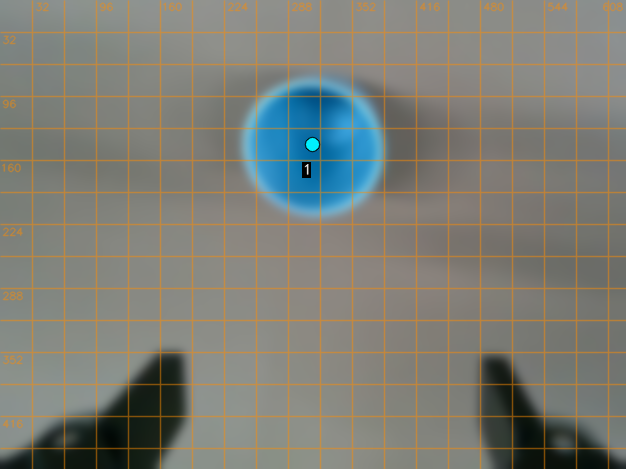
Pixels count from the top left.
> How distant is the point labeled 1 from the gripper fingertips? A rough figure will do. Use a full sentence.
The point labeled 1 sits 9 inches from the gripper's fingertips.
